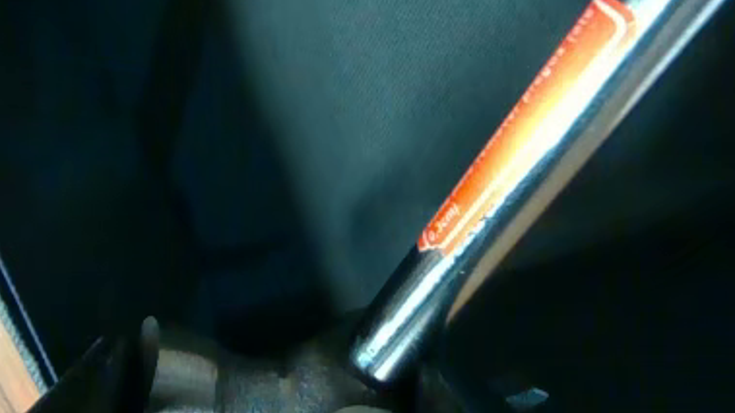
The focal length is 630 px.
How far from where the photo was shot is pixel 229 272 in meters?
0.176

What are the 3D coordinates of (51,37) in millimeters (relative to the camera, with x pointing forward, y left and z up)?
(126, 69, 37)

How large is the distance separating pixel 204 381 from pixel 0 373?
0.138 m

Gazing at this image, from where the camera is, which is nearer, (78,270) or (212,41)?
(78,270)

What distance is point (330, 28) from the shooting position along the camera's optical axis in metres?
0.153

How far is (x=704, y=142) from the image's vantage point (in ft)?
0.557

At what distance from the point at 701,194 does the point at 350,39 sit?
0.098 meters

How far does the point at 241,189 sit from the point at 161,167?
22 mm

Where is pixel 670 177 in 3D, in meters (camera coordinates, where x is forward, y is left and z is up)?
(0.173, -0.075, 0.008)

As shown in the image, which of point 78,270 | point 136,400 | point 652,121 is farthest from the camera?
point 652,121

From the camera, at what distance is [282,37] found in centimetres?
15.3

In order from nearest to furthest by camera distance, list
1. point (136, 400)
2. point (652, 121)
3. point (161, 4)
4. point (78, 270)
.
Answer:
1. point (136, 400)
2. point (78, 270)
3. point (161, 4)
4. point (652, 121)

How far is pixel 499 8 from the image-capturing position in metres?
0.155

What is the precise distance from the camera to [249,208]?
169mm

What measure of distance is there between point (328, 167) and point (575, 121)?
98mm

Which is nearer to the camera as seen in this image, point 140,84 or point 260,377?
point 260,377

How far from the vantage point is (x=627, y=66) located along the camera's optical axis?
72 mm

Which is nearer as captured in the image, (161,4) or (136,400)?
(136,400)

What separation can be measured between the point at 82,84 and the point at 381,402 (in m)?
0.098

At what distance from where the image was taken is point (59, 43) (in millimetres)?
128

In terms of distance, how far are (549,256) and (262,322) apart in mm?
81

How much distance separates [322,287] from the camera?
0.592ft

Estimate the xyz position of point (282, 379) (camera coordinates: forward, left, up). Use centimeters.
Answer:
(9.3, 1.3, -2.5)
